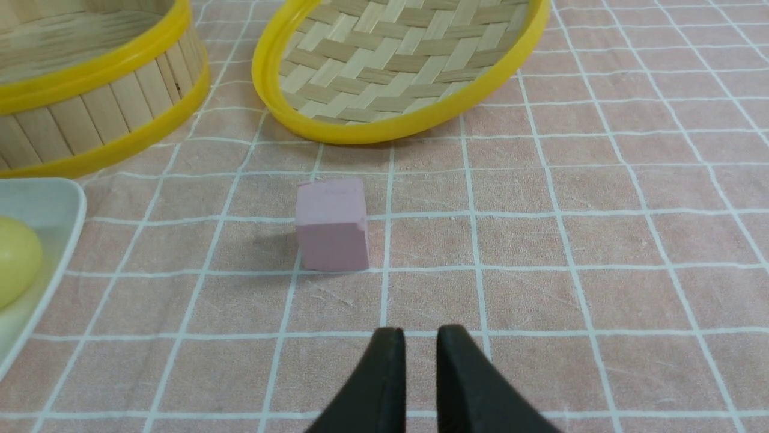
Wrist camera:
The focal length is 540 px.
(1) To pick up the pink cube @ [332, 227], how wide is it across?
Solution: 3.4 cm
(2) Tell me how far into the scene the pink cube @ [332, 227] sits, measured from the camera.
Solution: 26.3 cm
